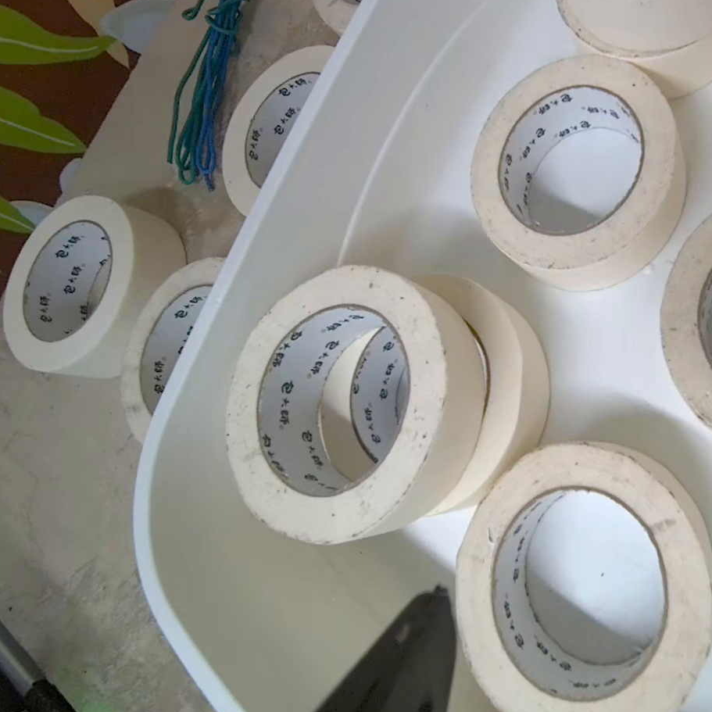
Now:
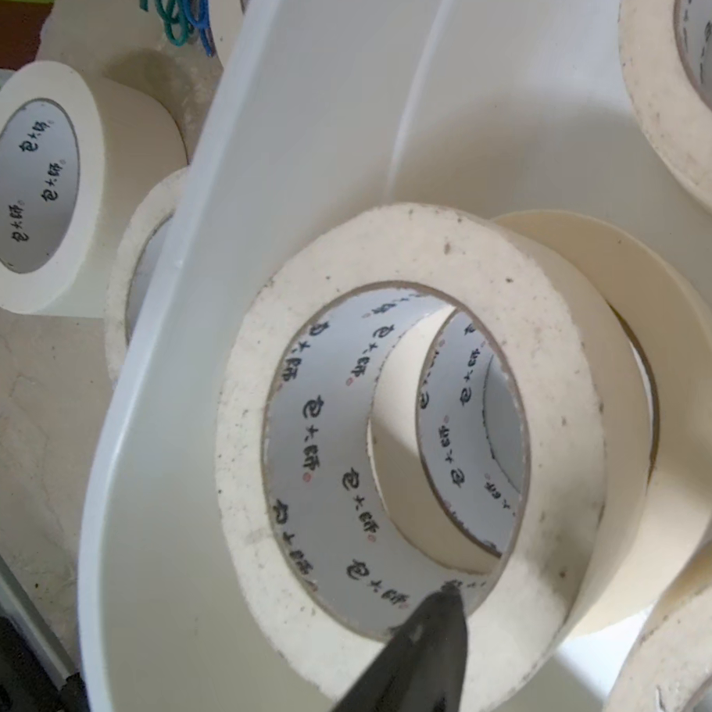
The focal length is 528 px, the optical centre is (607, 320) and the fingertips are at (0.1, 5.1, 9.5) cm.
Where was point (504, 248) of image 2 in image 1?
[400, 283]
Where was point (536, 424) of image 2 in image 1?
[413, 366]
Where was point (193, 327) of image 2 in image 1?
[223, 337]
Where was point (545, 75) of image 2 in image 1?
[438, 199]
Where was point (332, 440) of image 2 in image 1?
[297, 409]
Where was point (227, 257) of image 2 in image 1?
[246, 298]
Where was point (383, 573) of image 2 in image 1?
[325, 481]
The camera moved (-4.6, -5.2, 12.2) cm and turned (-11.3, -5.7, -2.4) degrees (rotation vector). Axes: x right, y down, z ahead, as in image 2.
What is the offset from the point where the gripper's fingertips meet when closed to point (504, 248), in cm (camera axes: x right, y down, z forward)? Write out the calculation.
Match in image 1: (400, 283)
Lens distortion: small
With the camera's turn undone = (400, 283) rotated by (11.3, 5.7, 2.4) degrees = (456, 171)
Parallax in y = 171 - 248 = -77 px
Pixels from centre = 171 - 320 = -149 px
Depth = (focal length * move down - pixels from centre * move ahead) / parallax = (528 * (-5.2) - (-149) * 12.2) / (-77) = (-2745.6 - (-1817.8)) / (-77) = -927.8 / (-77) = 12.0 cm
Right of the camera: about -2.4 cm
Down from the camera: about -1.5 cm
Offset = (right, down, depth) - fingertips = (-2.4, -1.5, 12.0) - (0.1, 5.1, 9.5) = (-2.5, -6.6, 2.5) cm
If I closed now, would that point be between the fingertips? no
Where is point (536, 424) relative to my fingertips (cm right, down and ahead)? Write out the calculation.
Match in image 1: (413, 366)
Lens distortion: small
With the camera's turn undone = (413, 366) rotated by (11.3, 5.7, 2.4) degrees = (471, 255)
Parallax in y = 255 - 424 = -169 px
Pixels from centre = 255 - 320 = -65 px
Depth = (focal length * move down - pixels from centre * move ahead) / parallax = (528 * (-5.2) - (-65) * 12.2) / (-169) = (-2745.6 - (-793)) / (-169) = -1952.6 / (-169) = 11.6 cm
Right of the camera: about -1.6 cm
Down from the camera: about 2.1 cm
Offset = (right, down, depth) - fingertips = (-1.6, 2.1, 11.6) - (0.1, 5.1, 9.5) = (-1.7, -3.0, 2.1) cm
If I closed now, would that point be between the fingertips? no
